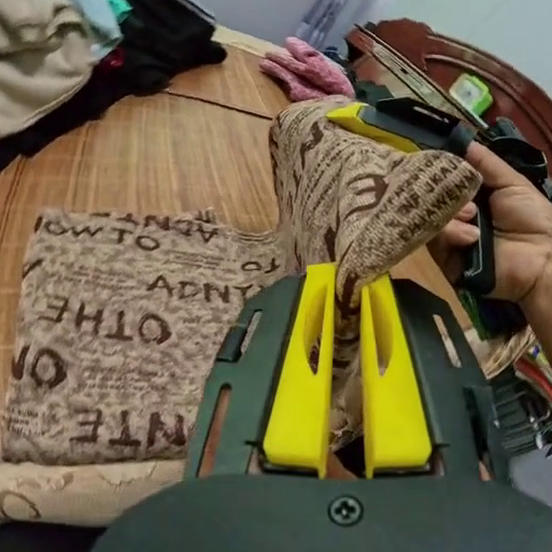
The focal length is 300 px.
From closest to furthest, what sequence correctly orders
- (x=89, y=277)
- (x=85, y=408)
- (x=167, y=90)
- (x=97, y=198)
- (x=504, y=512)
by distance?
(x=504, y=512)
(x=85, y=408)
(x=89, y=277)
(x=97, y=198)
(x=167, y=90)

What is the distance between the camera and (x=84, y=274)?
43.3 cm

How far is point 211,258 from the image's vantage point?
58.4cm

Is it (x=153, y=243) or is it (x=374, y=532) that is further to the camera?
(x=153, y=243)

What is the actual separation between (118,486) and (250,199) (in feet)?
2.165

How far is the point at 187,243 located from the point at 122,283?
0.161m

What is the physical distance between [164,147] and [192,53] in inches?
19.27

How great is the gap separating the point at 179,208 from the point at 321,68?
0.986m

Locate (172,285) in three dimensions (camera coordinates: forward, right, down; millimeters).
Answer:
(501, -173, 16)

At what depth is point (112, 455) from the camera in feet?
1.039

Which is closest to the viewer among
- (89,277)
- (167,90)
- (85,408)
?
(85,408)

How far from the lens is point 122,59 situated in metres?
0.665

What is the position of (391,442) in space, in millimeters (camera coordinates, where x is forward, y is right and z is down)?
(61, 25, 39)

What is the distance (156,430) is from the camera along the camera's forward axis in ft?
1.134

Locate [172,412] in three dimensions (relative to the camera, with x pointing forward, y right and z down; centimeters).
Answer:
(37.0, -14.1, 17.4)

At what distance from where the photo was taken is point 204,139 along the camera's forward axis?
83.0 centimetres

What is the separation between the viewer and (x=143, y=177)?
0.650 metres

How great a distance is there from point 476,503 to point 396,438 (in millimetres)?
24

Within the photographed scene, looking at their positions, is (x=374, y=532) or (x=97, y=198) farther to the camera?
(x=97, y=198)

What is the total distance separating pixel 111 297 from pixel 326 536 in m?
0.471

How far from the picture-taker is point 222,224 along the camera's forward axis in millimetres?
670

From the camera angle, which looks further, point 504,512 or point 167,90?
point 167,90

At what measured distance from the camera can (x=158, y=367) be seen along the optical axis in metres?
0.405
